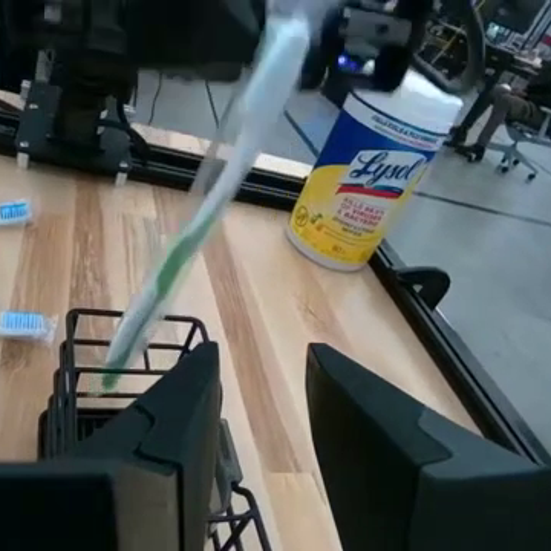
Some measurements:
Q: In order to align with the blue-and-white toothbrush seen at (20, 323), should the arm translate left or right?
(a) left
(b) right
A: (a)
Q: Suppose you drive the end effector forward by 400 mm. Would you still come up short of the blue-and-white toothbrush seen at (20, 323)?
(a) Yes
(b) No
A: (b)
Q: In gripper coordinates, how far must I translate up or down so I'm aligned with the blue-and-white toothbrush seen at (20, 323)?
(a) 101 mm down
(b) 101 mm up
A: (a)
